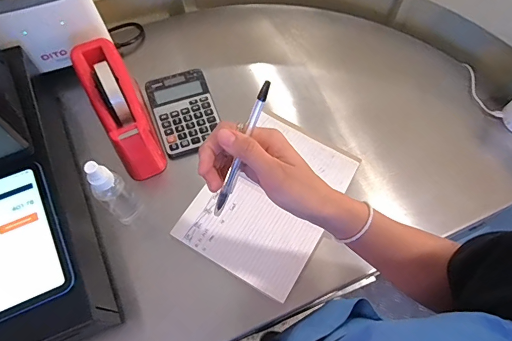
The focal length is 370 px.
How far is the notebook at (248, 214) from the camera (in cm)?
58.5
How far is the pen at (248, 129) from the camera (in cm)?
33.8
